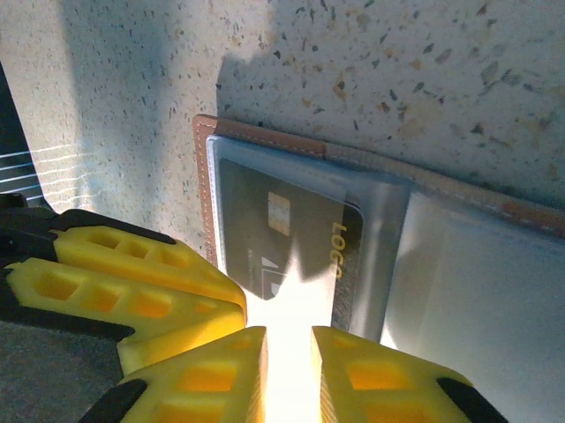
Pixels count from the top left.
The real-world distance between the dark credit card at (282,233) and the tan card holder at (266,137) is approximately 0.031 m.
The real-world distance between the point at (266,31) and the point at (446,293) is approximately 0.081 m.
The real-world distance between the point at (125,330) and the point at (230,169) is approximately 0.052 m.
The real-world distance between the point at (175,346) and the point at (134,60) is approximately 0.133 m.
